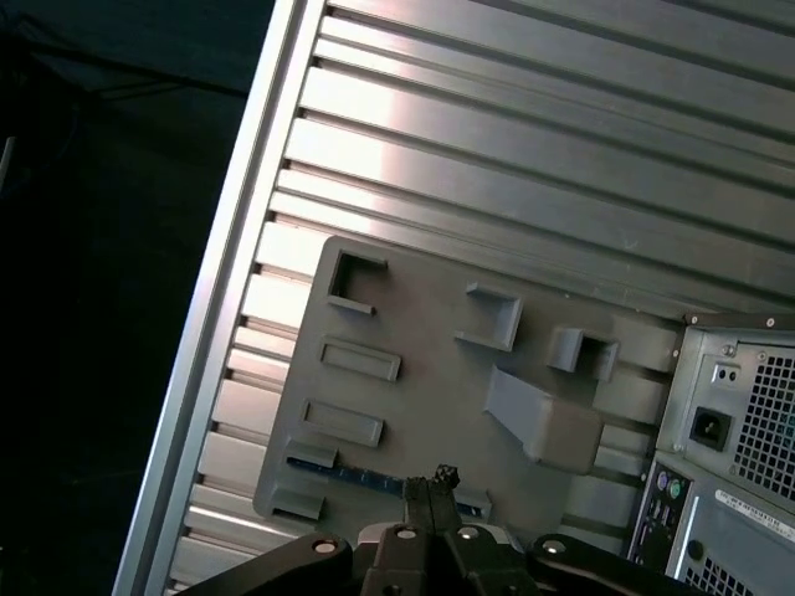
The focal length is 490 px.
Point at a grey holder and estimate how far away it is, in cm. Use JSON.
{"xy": [559, 431], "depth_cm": 21.5}
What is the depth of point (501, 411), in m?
0.308
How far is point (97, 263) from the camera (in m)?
1.173
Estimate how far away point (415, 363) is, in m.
0.351
